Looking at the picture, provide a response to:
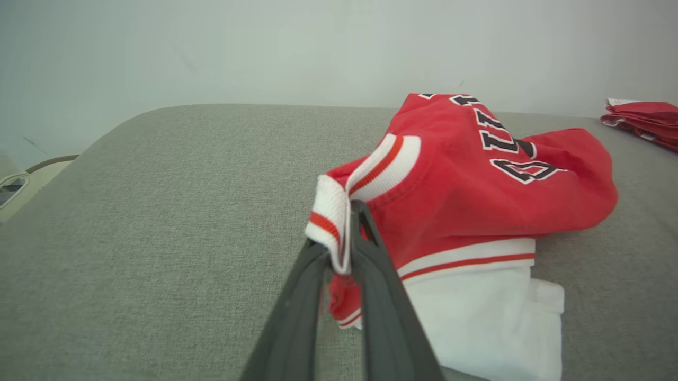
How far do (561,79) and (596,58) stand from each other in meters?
0.078

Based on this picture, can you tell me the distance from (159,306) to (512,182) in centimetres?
22.0

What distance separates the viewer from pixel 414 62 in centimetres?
50.8

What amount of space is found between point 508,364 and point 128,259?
0.242m

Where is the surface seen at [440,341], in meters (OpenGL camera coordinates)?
(0.057, -0.086, -0.139)

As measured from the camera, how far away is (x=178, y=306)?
15.7 centimetres

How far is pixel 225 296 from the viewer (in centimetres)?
16.3

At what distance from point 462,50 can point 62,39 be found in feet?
2.434

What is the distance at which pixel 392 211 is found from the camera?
105mm

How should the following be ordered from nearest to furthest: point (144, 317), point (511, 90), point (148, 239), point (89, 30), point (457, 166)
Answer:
1. point (457, 166)
2. point (144, 317)
3. point (148, 239)
4. point (89, 30)
5. point (511, 90)

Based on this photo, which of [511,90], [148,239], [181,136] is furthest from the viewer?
[511,90]

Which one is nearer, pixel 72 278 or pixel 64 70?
pixel 72 278

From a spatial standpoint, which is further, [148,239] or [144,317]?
[148,239]

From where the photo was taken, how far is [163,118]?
1.156 ft

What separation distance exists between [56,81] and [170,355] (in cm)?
63.7

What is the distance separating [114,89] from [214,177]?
449 millimetres

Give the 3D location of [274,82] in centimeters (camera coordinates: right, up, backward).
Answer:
(-11.9, 19.7, -51.3)

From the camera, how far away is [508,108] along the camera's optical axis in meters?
0.581

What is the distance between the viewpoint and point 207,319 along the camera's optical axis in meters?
0.153

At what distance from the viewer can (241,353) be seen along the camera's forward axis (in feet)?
0.468

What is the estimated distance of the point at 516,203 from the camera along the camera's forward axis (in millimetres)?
134

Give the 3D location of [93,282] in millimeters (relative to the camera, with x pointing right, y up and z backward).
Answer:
(-160, -67, -166)

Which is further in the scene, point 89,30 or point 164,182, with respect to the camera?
point 89,30
